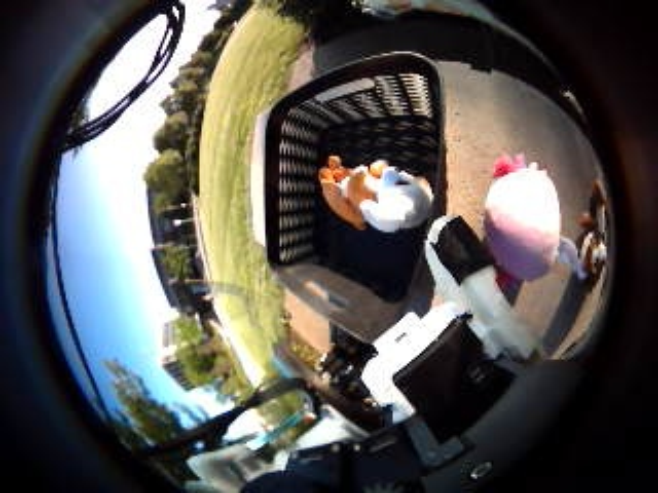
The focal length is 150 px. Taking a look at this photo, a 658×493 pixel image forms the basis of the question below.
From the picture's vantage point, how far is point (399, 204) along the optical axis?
0.176 m

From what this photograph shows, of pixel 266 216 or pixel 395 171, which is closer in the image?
pixel 395 171

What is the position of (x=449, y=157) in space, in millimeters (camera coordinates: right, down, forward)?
(190, -135, 184)

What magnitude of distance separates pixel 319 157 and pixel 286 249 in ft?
0.776

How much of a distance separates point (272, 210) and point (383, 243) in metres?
0.234

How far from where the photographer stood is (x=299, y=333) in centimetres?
190.7

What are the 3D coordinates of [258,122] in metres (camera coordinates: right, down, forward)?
(-0.300, -0.520, 0.525)

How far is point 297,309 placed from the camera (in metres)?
1.766

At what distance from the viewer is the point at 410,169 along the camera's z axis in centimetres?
22.9

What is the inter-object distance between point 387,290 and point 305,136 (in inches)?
14.75

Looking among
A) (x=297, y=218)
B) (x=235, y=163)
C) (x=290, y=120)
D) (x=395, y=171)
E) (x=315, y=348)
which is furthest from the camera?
(x=235, y=163)

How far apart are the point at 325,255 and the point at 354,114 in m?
0.326

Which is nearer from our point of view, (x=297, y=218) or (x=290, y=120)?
(x=290, y=120)

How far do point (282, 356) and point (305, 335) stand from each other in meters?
1.662

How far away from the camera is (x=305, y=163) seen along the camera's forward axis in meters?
0.330

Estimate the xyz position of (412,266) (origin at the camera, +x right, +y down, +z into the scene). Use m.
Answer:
(0.153, 0.042, 0.260)

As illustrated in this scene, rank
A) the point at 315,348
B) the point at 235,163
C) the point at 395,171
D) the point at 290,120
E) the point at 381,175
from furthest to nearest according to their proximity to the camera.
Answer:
the point at 235,163
the point at 315,348
the point at 290,120
the point at 381,175
the point at 395,171

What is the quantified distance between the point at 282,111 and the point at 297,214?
0.729 feet

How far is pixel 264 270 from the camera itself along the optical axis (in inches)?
82.32

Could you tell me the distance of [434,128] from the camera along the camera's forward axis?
0.585 feet

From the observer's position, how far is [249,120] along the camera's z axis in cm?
163.6

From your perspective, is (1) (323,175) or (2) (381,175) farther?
(1) (323,175)

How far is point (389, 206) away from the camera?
0.185 metres
